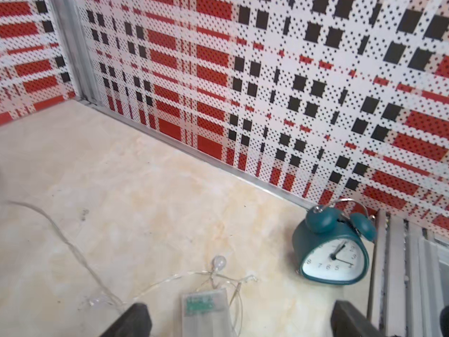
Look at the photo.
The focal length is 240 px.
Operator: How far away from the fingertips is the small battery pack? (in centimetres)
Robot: 19.9
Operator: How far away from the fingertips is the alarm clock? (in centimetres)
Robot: 22.6
